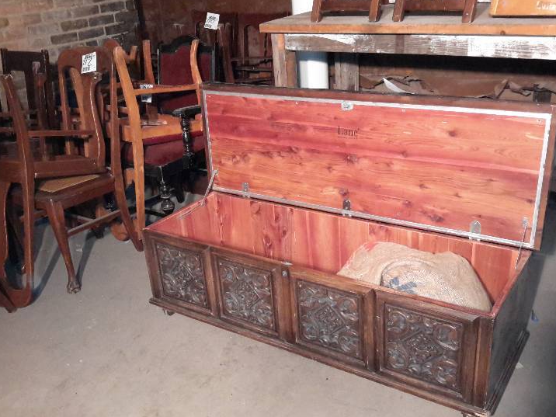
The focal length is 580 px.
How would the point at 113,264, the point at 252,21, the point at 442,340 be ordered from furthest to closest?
the point at 252,21 > the point at 113,264 > the point at 442,340

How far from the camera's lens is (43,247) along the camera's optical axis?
306cm

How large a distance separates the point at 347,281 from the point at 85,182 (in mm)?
1472

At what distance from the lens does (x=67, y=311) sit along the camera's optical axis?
245 cm

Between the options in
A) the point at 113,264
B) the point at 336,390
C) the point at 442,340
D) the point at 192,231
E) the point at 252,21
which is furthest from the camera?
the point at 252,21

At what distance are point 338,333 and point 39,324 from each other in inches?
51.1

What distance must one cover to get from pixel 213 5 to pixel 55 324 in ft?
11.8

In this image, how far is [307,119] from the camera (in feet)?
6.94

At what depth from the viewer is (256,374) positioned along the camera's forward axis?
1977 millimetres

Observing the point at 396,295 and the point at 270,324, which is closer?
the point at 396,295

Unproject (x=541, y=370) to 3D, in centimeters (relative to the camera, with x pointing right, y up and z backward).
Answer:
(87, -54, -191)

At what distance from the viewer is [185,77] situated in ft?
11.5

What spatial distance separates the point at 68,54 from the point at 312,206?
4.66ft

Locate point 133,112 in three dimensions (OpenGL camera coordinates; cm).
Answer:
(-67, 45, -274)

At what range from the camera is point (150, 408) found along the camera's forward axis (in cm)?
186

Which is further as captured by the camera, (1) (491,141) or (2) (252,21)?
(2) (252,21)

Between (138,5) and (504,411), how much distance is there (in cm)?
480

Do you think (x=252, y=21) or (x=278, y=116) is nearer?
(x=278, y=116)

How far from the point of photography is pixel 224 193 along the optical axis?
2442 mm

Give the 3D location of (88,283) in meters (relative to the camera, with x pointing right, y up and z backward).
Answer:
(-0.87, -0.34, -2.68)

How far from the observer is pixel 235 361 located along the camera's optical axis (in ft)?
6.73

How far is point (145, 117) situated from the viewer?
3268mm

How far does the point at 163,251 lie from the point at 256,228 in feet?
1.50
